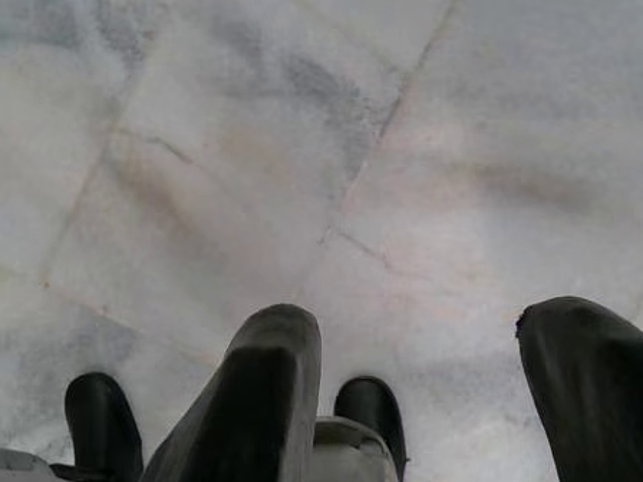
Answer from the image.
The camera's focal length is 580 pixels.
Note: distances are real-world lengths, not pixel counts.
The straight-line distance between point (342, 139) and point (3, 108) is 40.7 centimetres.
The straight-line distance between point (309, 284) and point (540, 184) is 27.1 centimetres.
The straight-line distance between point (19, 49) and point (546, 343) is 77.6 centimetres.
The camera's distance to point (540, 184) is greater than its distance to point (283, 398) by 55.2 centimetres.
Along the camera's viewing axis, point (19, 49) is 71.1 centimetres out.
